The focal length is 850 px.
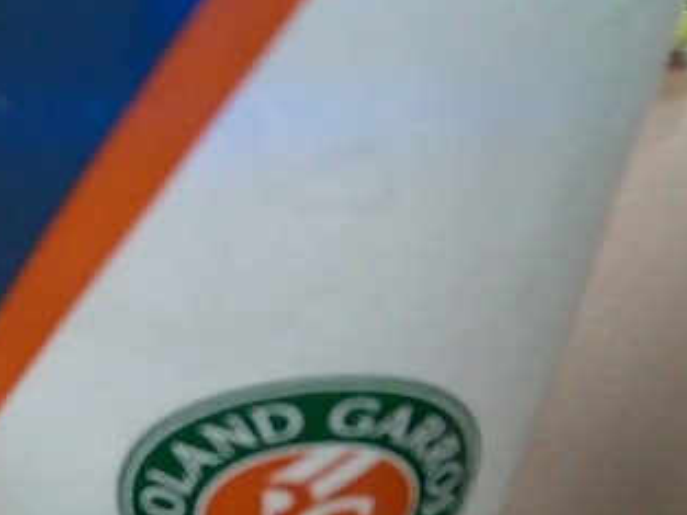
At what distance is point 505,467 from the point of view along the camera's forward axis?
79 mm

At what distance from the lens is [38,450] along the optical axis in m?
0.064

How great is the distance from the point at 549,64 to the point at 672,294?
37.1cm

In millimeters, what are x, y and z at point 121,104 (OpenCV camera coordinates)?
(-13, -9, 50)

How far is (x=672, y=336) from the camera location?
0.373 m

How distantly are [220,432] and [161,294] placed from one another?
13 mm

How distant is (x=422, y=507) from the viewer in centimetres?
7.2

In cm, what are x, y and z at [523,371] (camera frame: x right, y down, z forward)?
(1.5, 1.0, 7.1)

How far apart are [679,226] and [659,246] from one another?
0.074 feet

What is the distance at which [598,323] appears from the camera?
0.379m

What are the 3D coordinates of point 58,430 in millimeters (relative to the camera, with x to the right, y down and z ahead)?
(-22, 13, 62)

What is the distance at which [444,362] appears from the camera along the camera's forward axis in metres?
0.064

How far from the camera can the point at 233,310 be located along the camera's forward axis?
0.057 m

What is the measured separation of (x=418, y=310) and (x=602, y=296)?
354 mm

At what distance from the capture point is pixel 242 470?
64mm

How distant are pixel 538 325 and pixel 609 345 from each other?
1.033 feet

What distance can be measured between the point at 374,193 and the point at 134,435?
0.025 metres

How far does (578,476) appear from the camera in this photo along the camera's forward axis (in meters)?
0.305
